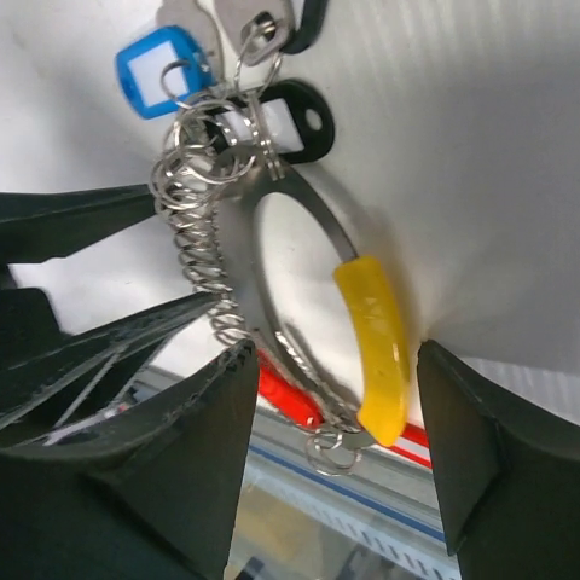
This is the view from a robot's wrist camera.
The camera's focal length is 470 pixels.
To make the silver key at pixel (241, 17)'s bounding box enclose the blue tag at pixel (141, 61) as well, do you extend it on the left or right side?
left

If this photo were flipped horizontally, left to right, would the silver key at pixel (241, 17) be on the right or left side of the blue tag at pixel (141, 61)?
left

